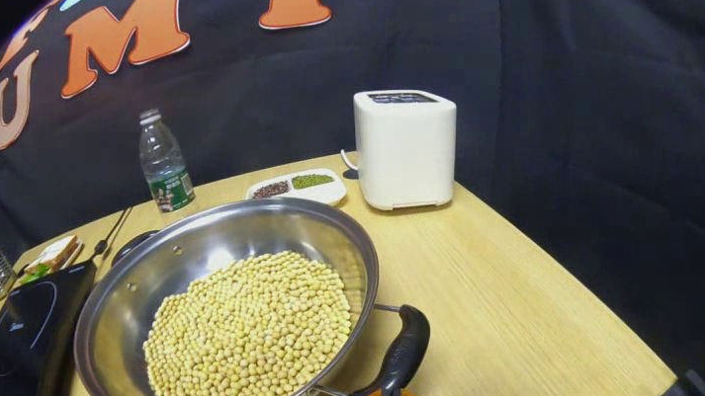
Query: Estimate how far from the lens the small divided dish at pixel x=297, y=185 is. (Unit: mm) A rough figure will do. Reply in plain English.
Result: It's roughly 539 mm from the lens.
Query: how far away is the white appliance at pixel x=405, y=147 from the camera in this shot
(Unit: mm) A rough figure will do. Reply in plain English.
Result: It's roughly 389 mm from the lens.
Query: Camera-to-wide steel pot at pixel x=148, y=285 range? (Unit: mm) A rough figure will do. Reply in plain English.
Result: Maybe 277 mm.
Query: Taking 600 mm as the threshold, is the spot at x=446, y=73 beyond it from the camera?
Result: yes
